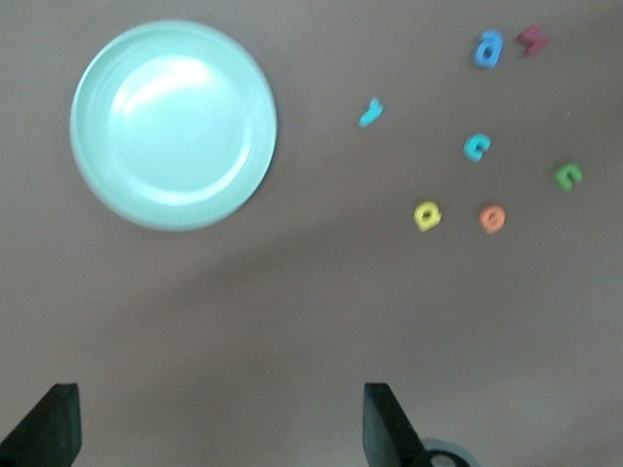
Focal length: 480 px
For the jaws to reach the green plate at pixel (173, 126), they need to travel 7 cm left, 12 cm up and 33 cm forward.
